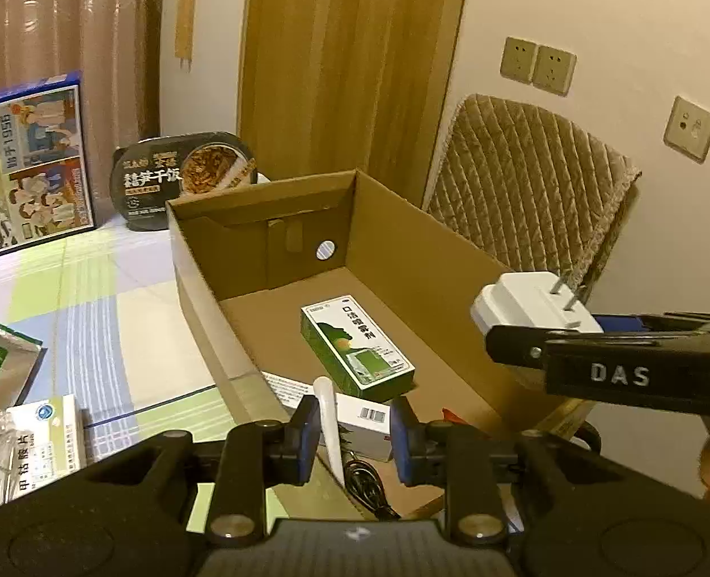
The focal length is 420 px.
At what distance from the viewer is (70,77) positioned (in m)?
0.410

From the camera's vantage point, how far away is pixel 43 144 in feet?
1.386

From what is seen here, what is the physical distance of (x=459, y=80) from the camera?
2.889 ft

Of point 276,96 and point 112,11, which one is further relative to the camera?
point 112,11

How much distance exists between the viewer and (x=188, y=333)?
16.00 inches

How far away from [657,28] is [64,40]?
4.994 feet

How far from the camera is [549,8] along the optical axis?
63.6 centimetres

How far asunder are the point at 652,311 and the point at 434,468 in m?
0.770

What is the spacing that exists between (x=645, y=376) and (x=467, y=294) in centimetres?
26.2

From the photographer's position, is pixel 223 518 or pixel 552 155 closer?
pixel 223 518

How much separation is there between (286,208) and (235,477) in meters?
0.377

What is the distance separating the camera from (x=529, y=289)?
0.211m

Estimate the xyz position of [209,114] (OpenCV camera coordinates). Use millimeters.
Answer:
(-309, -372, 815)

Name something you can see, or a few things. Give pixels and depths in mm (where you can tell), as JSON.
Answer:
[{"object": "green carton", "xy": [357, 350], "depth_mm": 371}, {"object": "small white box", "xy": [368, 424]}, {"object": "instant-rice bowl", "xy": [184, 174], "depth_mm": 539}, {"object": "medicine box", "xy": [45, 441], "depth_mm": 249}, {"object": "adapter", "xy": [524, 299], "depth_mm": 205}, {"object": "blue milk carton", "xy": [3, 180], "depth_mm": 407}]

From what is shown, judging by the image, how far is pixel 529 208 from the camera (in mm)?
752

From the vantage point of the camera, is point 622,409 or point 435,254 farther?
point 622,409

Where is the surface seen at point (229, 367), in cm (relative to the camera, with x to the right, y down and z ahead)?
(-8.2, 5.1, 26.6)

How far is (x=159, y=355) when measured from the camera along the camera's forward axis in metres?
0.376
